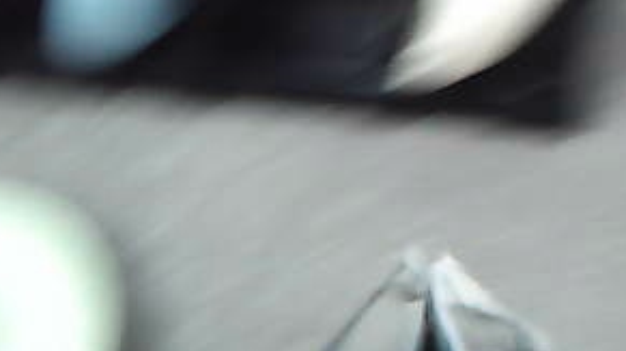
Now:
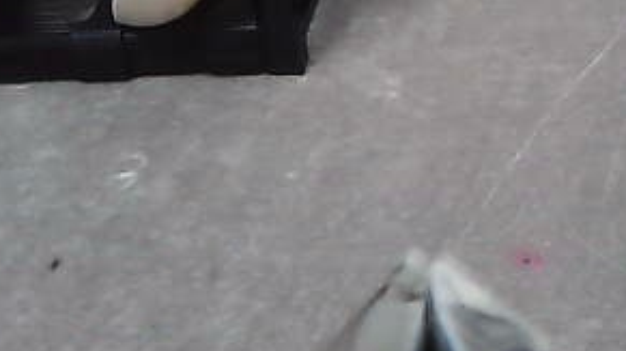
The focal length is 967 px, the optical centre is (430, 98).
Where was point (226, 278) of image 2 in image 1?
out of view
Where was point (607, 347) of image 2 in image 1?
out of view
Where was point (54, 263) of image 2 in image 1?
hidden
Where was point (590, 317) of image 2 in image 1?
out of view
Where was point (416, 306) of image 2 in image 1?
on the gripper
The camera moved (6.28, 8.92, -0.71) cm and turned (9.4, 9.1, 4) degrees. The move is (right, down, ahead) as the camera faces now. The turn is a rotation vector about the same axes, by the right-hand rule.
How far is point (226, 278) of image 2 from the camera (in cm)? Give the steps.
In image 1: out of view, so can't triangulate
Estimated depth ≈ 31.6 cm
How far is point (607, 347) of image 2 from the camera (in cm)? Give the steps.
In image 1: out of view, so can't triangulate
Estimated depth ≈ 27.5 cm
